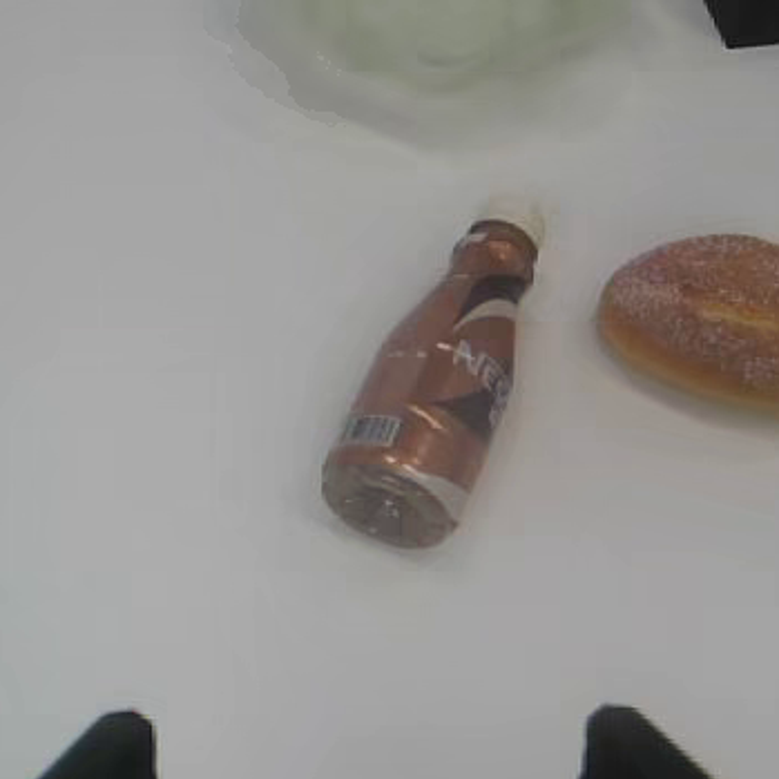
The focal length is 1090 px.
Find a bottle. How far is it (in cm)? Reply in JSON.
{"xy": [436, 402], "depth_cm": 41.7}
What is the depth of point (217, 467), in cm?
46.3
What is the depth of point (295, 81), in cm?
57.7
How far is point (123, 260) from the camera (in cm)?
51.5
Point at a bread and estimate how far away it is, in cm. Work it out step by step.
Pixel: (742, 324)
Edge pixels: (722, 402), (763, 240)
Size in pixels = √((763 - 722)² + (402 - 240)²) = 167 px
Physical size ≈ 6.8 cm
Depth = focal length × physical size / size in pixels = 1090 × 6.8 / 167 = 44.4 cm
